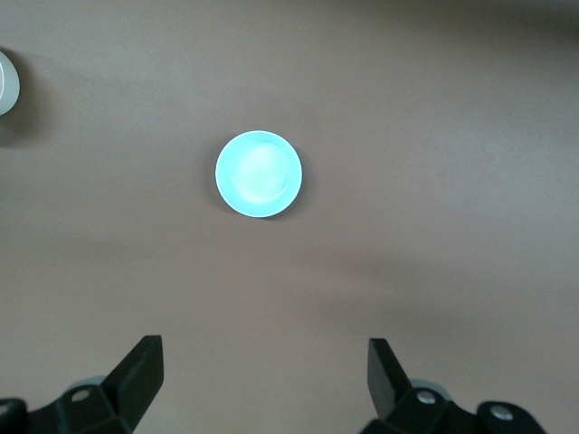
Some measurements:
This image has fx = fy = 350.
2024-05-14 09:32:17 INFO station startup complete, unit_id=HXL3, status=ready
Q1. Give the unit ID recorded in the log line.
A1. HXL3

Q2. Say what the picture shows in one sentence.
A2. The picture shows a robot gripper's view of a plain surface with a round turquoise container on it and a pale object partly cut off at the left edge.

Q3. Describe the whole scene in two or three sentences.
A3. A small, round, light turquoise dish or cup sits on a plain grey-beige surface, seen from above. Part of a pale, rounded object is visible at the left edge. Two black gripper fingers reach in from the bottom corners.

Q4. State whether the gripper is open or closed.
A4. Open

Q5. The blue bowl at [258, 174] — how wide is it in reality? Answer in a sentence.
A5. It's about 12.5 centimetres across.

